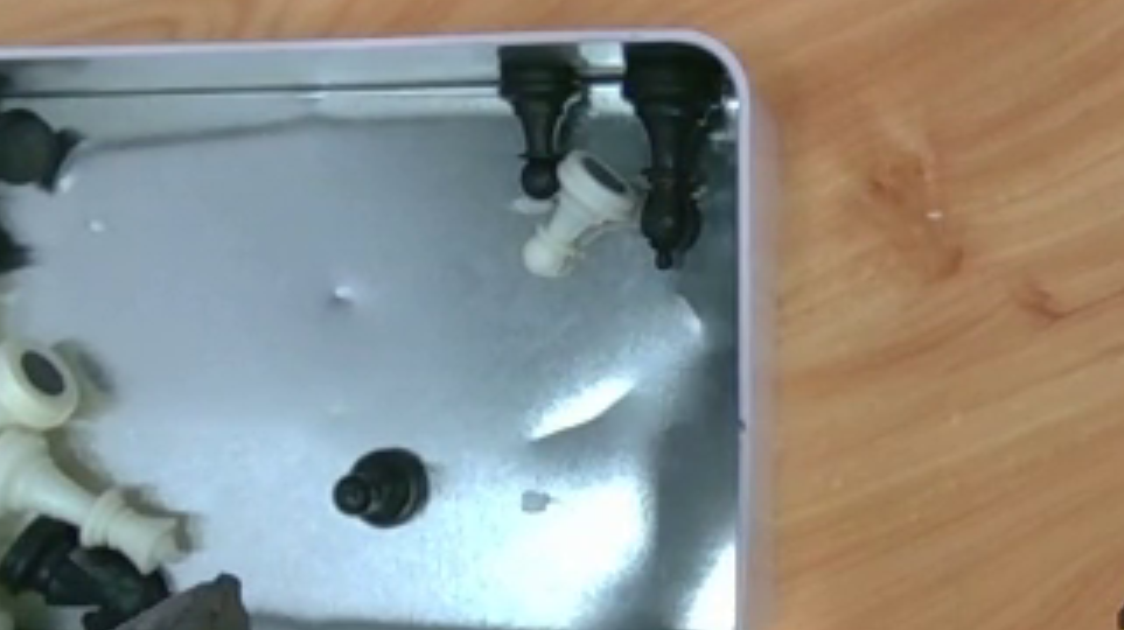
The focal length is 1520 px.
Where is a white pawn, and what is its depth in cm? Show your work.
Position in the image: (593, 201)
Opposite edges: (525, 260), (611, 174)
Span in pixels = √((611 - 525)² + (260 - 174)²) = 122 px
True span ≈ 2.5 cm
Distance from the camera = focal length · true span / span in pixels = 1520 · 2.5 / 122 = 31.1 cm
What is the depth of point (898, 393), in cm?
29.3
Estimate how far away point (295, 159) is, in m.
0.309
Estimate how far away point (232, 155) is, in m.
0.311
